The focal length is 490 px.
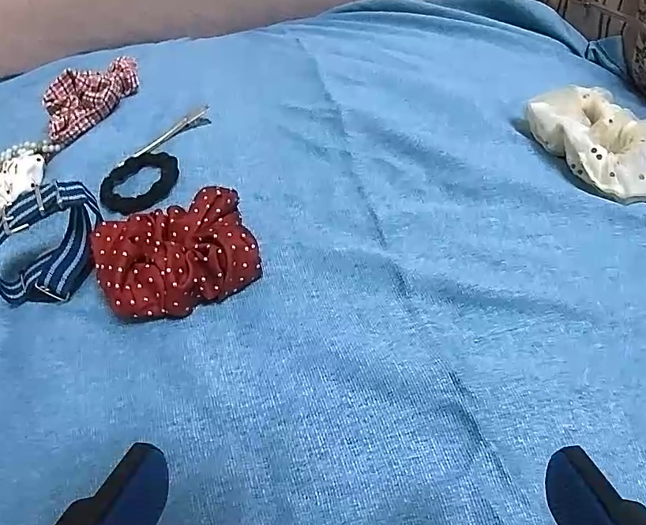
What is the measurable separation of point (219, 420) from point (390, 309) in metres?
0.10

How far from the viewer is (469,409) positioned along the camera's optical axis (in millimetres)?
193

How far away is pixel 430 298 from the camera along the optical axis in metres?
0.24

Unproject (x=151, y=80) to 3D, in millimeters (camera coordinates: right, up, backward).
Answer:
(-171, 182, -437)

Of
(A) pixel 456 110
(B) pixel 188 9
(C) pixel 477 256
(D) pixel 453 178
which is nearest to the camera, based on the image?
(C) pixel 477 256

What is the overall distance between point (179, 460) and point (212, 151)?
22.5cm

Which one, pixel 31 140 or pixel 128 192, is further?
pixel 31 140

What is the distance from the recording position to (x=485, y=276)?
0.818 ft

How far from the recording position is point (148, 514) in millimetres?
93

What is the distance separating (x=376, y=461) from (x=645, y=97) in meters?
0.52

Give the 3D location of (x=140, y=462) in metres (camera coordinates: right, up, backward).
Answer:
(-0.041, -0.043, -0.095)

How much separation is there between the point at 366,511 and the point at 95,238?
0.618ft

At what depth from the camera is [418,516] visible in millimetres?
163

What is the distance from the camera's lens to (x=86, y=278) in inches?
10.14

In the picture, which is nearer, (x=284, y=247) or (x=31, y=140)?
(x=284, y=247)

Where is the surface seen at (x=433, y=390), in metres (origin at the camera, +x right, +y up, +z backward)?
(0.048, -0.055, -0.201)

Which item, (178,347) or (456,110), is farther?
(456,110)

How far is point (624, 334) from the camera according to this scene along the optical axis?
0.22m

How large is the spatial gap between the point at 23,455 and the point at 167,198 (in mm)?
181

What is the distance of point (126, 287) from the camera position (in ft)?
0.74

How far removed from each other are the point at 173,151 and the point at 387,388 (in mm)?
238

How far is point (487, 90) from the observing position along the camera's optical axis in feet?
1.32

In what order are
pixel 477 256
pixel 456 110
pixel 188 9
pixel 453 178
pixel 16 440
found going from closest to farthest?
1. pixel 16 440
2. pixel 477 256
3. pixel 453 178
4. pixel 456 110
5. pixel 188 9
